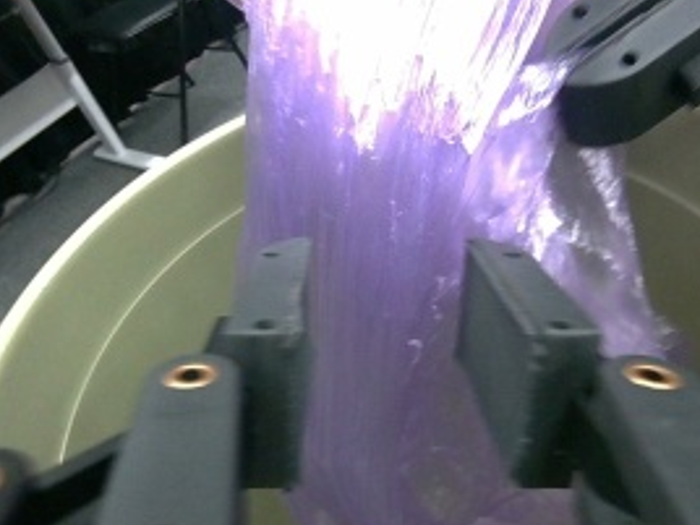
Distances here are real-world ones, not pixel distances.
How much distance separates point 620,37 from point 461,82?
0.031 meters

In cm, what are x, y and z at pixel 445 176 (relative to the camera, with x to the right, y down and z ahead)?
(1.9, -1.8, 11.8)

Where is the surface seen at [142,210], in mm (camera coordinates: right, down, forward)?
(-72, -18, 196)

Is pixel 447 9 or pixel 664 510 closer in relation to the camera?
pixel 664 510

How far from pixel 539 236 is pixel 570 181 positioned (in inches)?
0.57

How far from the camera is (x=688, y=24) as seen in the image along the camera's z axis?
4.15 inches

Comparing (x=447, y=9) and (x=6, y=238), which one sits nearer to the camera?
(x=447, y=9)

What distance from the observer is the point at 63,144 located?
81.67 inches

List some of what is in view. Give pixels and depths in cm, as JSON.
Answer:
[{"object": "bag", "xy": [377, 163], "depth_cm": 12.3}]

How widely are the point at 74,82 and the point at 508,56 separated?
2.032m

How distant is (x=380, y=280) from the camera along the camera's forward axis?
11.9cm

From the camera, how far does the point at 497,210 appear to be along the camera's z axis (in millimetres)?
115

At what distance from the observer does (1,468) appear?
60mm

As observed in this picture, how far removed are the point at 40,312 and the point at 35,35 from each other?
192.5 centimetres

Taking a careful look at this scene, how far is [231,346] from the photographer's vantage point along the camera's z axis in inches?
3.16

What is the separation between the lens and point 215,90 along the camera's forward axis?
7.216 feet

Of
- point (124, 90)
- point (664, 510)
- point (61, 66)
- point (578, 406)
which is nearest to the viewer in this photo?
point (664, 510)

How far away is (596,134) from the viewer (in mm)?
112
